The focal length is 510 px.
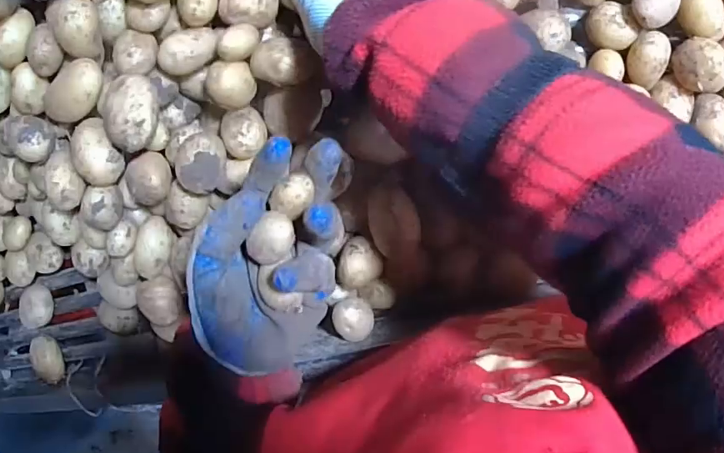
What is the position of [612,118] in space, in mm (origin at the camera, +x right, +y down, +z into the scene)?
(101, -45, 189)

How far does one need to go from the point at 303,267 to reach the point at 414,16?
0.508ft

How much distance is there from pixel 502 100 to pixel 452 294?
0.28 meters

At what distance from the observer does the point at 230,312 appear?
0.32 m

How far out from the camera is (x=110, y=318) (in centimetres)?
51.6

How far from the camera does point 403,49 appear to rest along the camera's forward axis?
0.758 ft

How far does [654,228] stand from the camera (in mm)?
165

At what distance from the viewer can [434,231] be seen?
0.44 meters

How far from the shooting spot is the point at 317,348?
18.93 inches

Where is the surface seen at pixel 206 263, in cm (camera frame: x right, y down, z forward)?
(-9.7, 2.2, 30.7)

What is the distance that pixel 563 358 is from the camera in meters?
0.23

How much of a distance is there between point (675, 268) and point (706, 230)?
18 mm

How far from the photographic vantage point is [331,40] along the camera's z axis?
10.44 inches

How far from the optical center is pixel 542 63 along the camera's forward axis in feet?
0.72

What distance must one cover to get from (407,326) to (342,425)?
0.23 m

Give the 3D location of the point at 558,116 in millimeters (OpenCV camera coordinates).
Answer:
(80, -46, 196)
